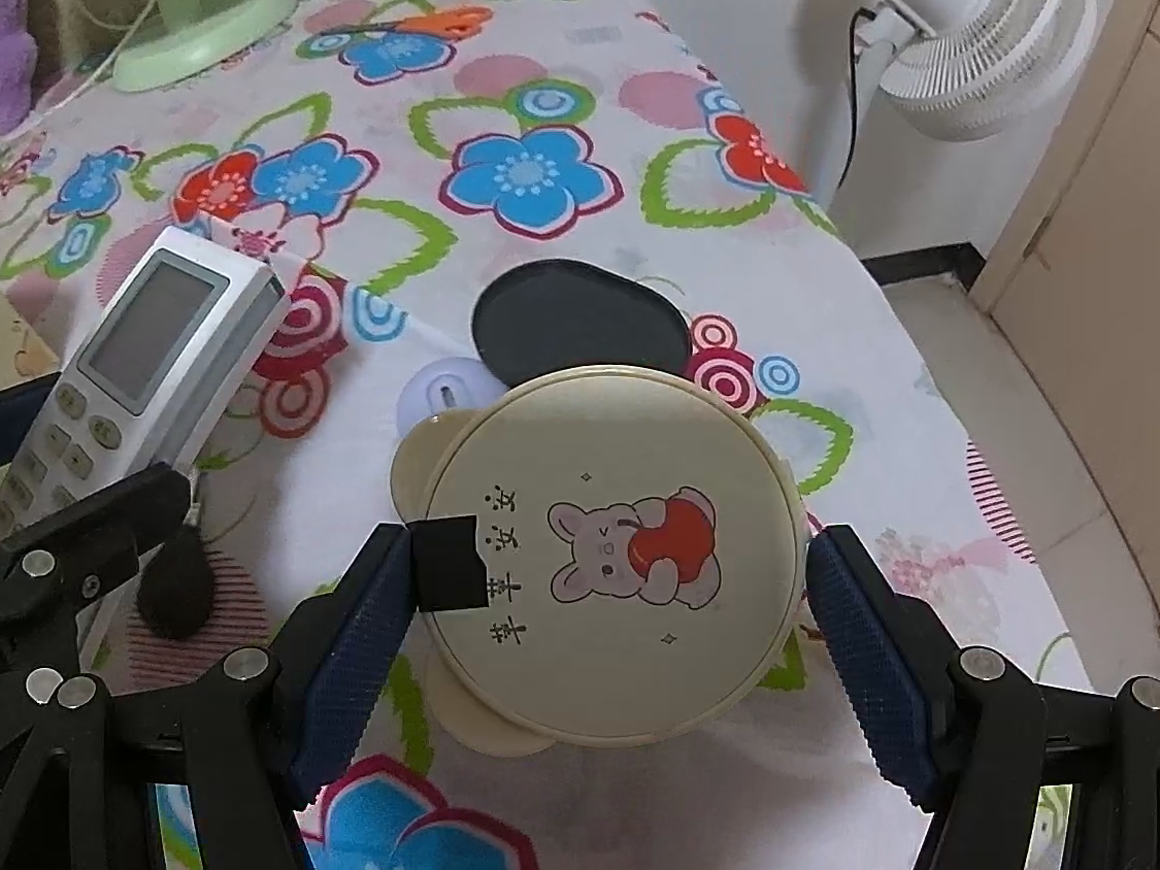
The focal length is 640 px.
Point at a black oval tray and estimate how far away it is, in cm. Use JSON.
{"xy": [580, 325], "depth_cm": 20.8}
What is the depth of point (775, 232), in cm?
26.1
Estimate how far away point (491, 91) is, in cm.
32.1
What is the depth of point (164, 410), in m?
0.115
